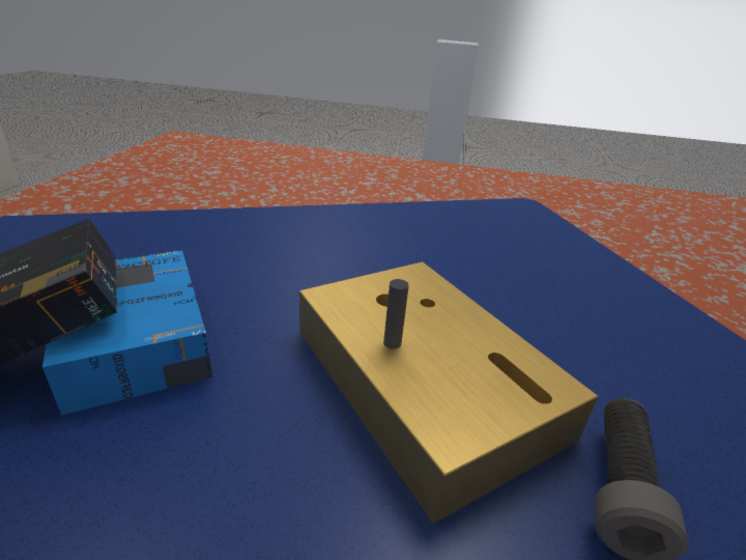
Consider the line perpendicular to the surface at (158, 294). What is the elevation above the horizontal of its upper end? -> ~90 degrees
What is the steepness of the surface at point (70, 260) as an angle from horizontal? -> ~18 degrees
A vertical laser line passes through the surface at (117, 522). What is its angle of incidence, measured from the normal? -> ~0 degrees
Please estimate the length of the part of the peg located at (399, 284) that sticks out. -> ~4 centimetres
